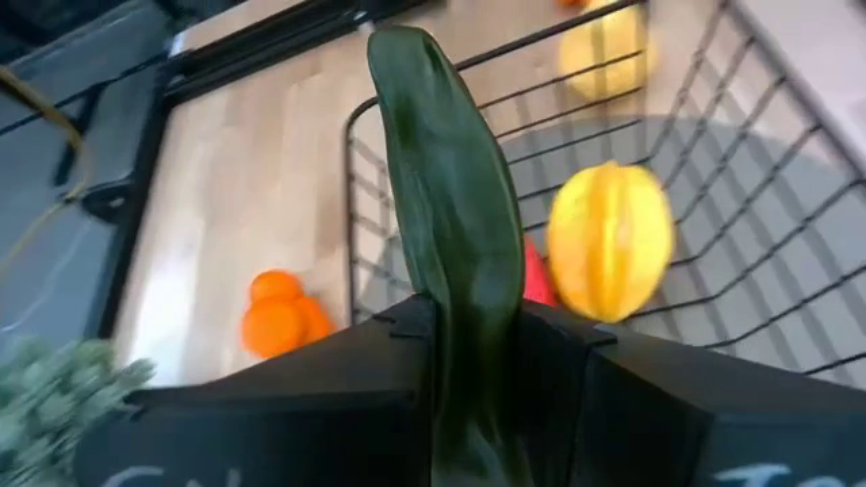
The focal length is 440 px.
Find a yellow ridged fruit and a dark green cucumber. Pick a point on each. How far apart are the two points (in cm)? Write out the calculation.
Yellow ridged fruit: at (612, 223), depth: about 25.4 cm
Dark green cucumber: at (455, 202), depth: about 9.5 cm
Offset across the image: about 9.8 cm
Depth offset = 25.4 - 9.5 = 15.9 cm
Straight-line distance = sqrt(offset across the image^2 + depth offset^2) = sqrt(9.8^2 + 15.9^2) = 18.7 cm
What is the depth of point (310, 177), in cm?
46.5
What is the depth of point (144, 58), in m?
3.079
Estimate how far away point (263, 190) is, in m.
0.484
